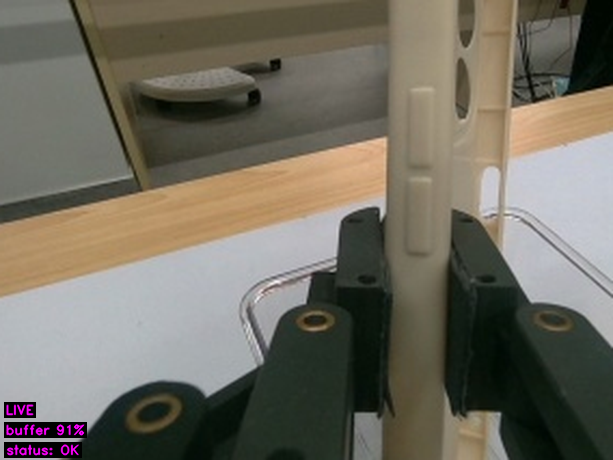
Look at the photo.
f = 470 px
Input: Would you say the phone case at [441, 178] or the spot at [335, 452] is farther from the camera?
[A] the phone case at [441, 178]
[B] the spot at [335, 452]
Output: A
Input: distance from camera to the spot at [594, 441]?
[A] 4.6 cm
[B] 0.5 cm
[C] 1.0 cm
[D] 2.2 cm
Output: A
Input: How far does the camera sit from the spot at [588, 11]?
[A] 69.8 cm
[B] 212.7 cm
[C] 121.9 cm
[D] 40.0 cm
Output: C
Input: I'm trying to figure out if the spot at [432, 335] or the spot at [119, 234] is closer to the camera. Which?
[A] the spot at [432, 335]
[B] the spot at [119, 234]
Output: A
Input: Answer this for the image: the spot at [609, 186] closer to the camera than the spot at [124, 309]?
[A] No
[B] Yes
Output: A
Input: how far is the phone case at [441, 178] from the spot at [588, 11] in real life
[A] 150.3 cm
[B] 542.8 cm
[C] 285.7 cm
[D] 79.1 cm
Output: A
